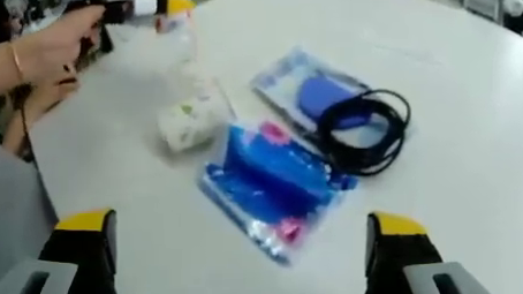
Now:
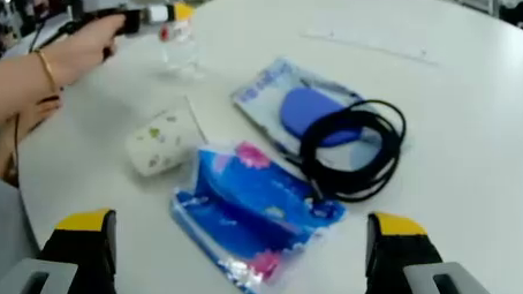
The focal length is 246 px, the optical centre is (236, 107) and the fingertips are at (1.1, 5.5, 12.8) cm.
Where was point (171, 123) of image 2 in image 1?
[202, 101]
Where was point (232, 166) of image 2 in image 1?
[256, 142]
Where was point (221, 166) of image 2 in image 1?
[248, 142]
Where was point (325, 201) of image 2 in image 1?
[340, 174]
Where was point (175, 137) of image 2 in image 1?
[207, 114]
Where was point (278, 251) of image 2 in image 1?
[301, 217]
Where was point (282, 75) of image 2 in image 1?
[298, 65]
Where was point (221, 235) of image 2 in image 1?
[248, 203]
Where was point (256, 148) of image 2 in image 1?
[277, 127]
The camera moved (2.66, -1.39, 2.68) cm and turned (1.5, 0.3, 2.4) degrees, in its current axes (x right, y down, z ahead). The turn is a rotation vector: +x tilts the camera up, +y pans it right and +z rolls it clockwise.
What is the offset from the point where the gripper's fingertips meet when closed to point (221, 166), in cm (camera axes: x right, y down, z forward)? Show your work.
In image 1: (248, 142)
Lens distortion: small
Without the rotation = (248, 142) rotated by (-1.5, -0.3, -2.4) degrees = (248, 148)
Shift in x = 248 − 221 = 27 px
Pixels from centre = 248 − 236 = 12 px
Depth = (focal length × move right − pixels from centre × move ahead) ÷ shift = (246 × 2.66 − 12 × 2.68) ÷ 27 = (654.36 − 32.16) ÷ 27 = 622.2 ÷ 27 = 23.0 cm
Right of the camera = (x − centre x) × depth ÷ focal length = (221 − 236) × 23.0 ÷ 246 = -1.4 cm
Down from the camera = (y − centre y) × depth ÷ focal length = (166 − 107) × 23.0 ÷ 246 = 5.5 cm
From the fingertips = (right, down, depth) − fingertips = (-1.4, 5.5, 23.0) − (1.1, 5.5, 12.8) = (-2.5, 0.0, 10.2) cm
Would closing now pinch that exact spot? no
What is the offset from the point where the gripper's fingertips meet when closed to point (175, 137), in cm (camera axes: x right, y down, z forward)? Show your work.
In image 1: (207, 114)
Lens distortion: small
Without the rotation = (207, 114) rotated by (-1.5, -0.3, -2.4) degrees = (206, 122)
Shift in x = 206 − 175 = 31 px
Pixels from centre = 206 − 236 = -30 px
Depth = (focal length × move right − pixels from centre × move ahead) ÷ shift = (246 × 2.66 − (-30) × 2.68) ÷ 31 = (654.36 − (-80.4)) ÷ 31 = 734.76 ÷ 31 = 23.7 cm
Right of the camera ≈ -6.0 cm
Down from the camera ≈ 3.0 cm
From the fingertips = (right, down, depth) − fingertips = (-6.0, 3.0, 23.7) − (1.1, 5.5, 12.8) = (-7.1, -2.5, 10.9) cm
Would closing now pinch that exact spot? no
